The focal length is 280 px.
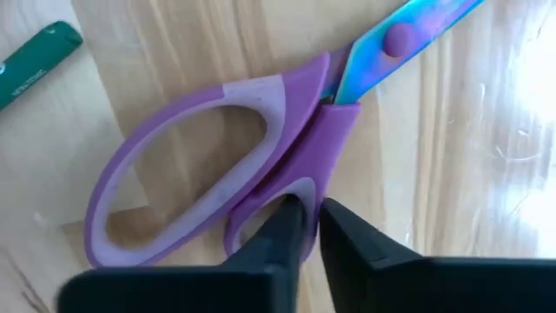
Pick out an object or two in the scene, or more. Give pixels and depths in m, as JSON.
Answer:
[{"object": "purple scissors", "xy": [261, 148], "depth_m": 0.084}]

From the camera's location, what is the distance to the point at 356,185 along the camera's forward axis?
0.104 m

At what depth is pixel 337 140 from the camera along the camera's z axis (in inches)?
3.34

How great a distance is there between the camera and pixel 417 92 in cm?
9.7

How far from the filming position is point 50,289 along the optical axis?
0.096 metres

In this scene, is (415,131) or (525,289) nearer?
(525,289)

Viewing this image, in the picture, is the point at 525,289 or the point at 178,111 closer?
the point at 525,289

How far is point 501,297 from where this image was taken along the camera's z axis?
36mm

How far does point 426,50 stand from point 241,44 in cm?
6.1

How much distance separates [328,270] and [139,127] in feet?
0.236

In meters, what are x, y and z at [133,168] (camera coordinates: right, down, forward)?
(-0.046, 0.003, 0.085)

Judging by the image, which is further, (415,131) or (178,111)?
(415,131)

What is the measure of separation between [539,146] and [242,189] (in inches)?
4.75

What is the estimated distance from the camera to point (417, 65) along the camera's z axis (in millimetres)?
94

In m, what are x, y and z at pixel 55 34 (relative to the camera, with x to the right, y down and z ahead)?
(-0.059, -0.032, 0.073)

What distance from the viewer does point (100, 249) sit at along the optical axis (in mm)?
86

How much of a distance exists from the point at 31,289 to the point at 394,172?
13.3cm

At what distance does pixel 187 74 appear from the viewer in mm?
83
